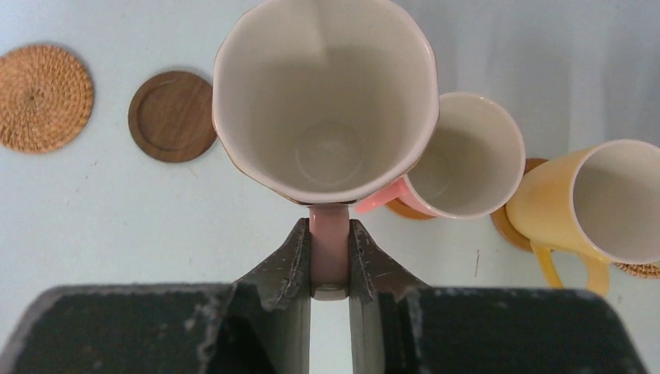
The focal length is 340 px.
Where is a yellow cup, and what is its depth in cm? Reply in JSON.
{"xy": [583, 206], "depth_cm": 28.2}
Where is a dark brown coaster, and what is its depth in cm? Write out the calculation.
Position in the image: (170, 124)
Opposite edges: (166, 72), (176, 161)
Size in the image = √((176 − 166)² + (161 − 72)²) = 90 px
Real size ≈ 8.8 cm
Depth = focal length × real size ÷ size in the image = 340 × 8.8 ÷ 90 = 33.2 cm
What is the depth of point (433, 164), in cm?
31.1
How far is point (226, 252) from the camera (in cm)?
31.5
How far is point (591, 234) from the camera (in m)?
0.26
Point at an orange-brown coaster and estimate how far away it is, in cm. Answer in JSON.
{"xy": [505, 227], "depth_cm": 31.4}
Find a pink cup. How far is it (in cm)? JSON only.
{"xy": [461, 182], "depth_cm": 28.4}
